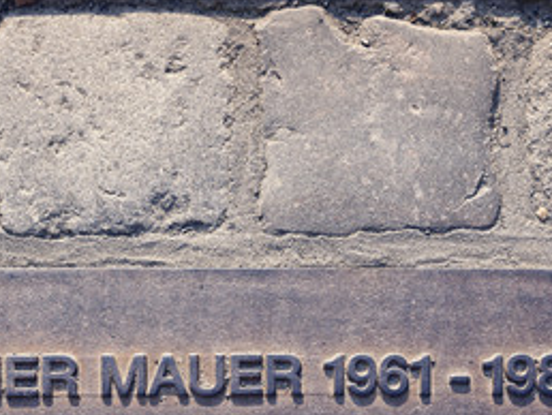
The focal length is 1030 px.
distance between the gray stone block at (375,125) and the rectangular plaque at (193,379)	21 cm
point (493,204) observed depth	69 cm
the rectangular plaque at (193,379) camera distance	69 cm
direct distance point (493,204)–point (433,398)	14 cm
